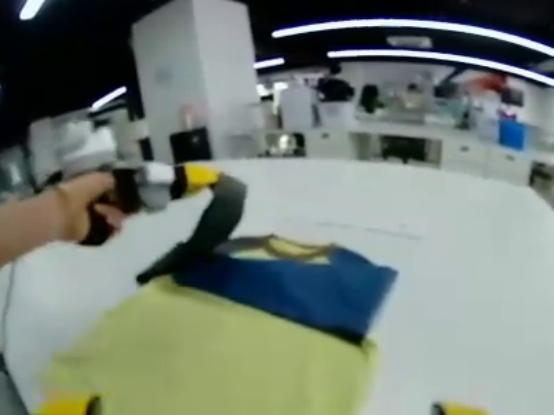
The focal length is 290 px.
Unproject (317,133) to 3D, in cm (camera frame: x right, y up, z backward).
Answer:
(35.5, 66.0, -247.7)

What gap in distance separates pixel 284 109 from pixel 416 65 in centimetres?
464.8

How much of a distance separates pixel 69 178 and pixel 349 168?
0.90 m

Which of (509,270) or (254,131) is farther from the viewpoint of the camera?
(254,131)

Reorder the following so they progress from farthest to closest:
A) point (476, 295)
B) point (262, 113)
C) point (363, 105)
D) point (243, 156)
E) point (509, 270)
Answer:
point (363, 105) → point (243, 156) → point (262, 113) → point (509, 270) → point (476, 295)

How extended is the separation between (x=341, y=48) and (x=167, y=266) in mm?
6629

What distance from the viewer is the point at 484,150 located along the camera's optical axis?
188.4 centimetres

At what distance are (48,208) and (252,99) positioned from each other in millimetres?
3384

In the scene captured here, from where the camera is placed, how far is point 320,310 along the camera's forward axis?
328 millimetres

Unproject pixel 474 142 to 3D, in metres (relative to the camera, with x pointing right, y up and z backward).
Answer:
(1.600, 0.616, -1.945)

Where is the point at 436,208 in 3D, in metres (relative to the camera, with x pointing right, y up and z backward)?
(0.376, 0.013, -0.618)

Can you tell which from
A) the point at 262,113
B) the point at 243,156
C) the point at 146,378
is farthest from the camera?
the point at 243,156

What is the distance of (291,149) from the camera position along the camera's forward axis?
332.1 cm

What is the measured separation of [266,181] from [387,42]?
20.057ft

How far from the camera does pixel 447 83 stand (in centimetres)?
483.5

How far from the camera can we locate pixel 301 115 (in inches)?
99.84

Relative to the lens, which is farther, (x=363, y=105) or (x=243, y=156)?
(x=363, y=105)

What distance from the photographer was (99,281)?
451 mm

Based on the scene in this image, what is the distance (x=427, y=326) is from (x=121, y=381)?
358 mm

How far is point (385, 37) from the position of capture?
5116 mm

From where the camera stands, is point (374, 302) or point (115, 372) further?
point (374, 302)

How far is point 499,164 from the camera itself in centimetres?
183.4

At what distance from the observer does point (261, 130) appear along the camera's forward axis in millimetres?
2754
